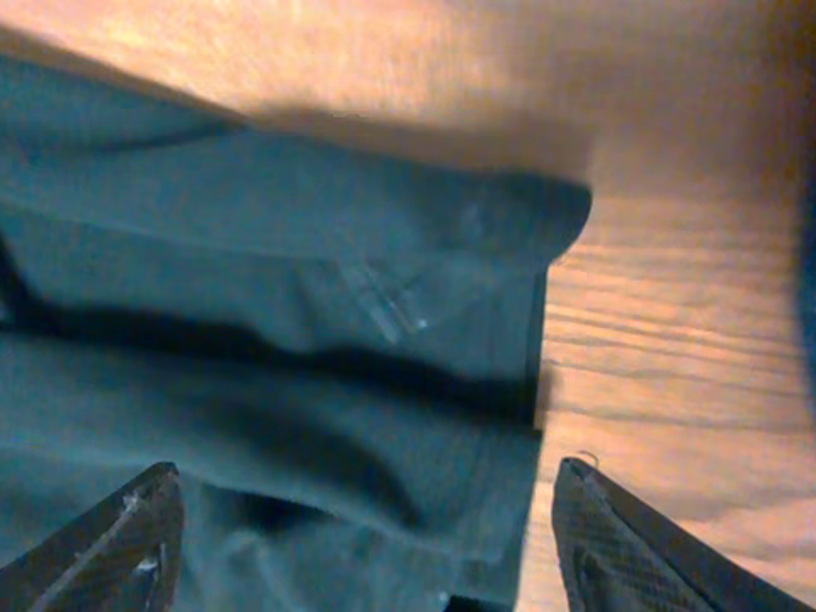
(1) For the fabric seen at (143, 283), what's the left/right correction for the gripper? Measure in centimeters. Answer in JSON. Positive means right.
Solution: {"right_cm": -9.5}
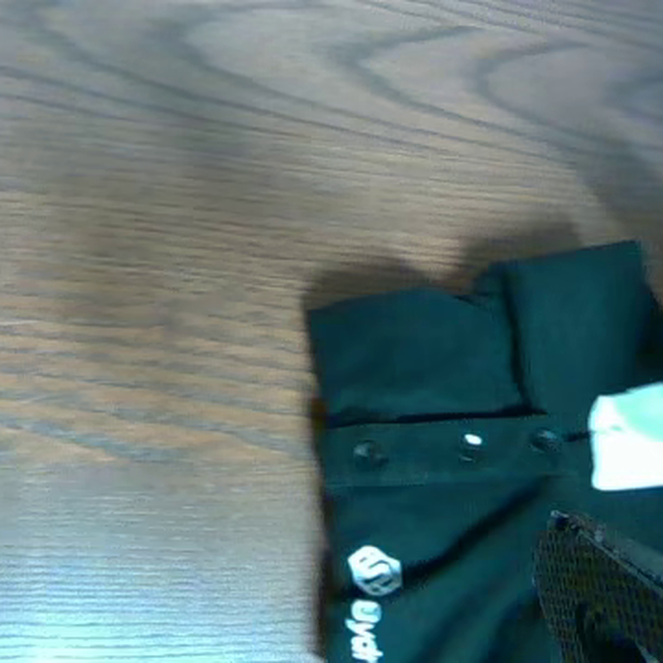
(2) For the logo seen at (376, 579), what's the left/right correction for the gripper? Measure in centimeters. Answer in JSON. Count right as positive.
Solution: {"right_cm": 5.5}
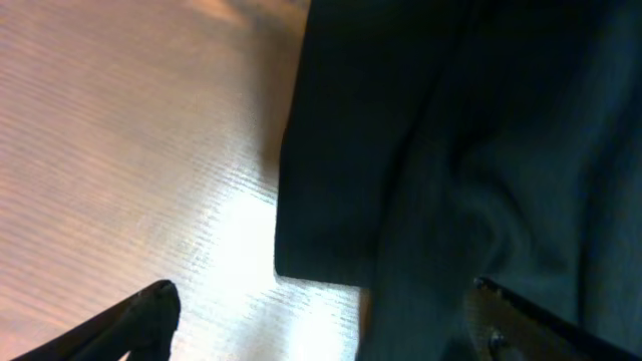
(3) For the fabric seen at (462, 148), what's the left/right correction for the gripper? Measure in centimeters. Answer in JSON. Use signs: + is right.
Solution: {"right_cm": 5.9}
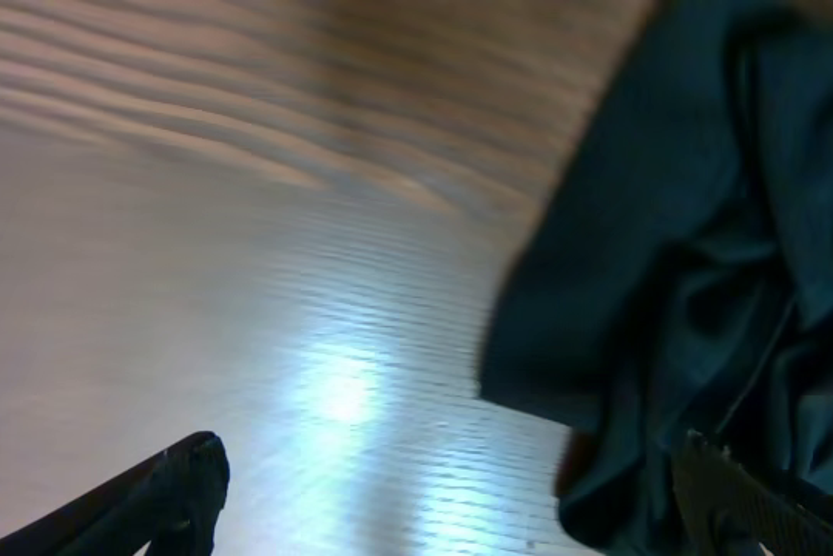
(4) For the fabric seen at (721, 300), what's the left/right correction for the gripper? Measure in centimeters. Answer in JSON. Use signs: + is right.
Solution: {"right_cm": 12.5}
